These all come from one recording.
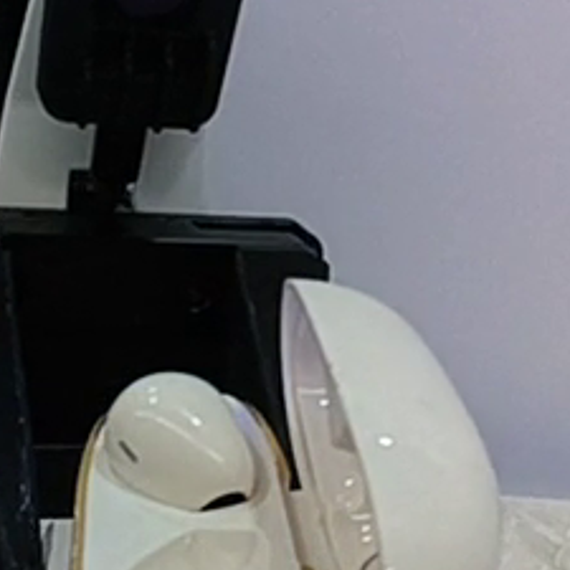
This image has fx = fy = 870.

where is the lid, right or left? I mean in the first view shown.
Right
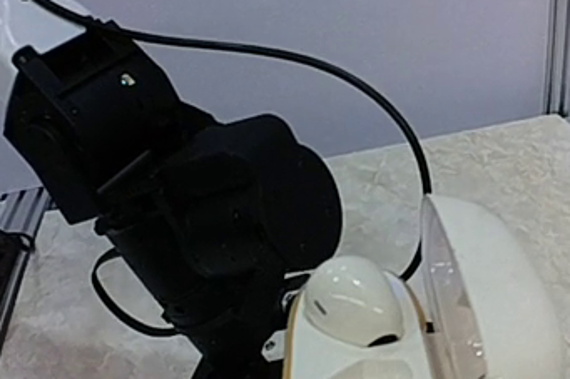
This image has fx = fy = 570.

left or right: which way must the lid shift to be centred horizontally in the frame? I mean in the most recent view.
Left
